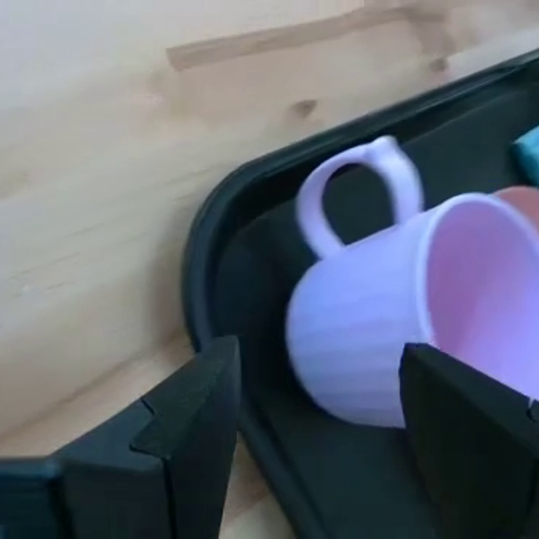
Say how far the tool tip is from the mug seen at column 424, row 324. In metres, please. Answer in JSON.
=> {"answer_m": 0.051}
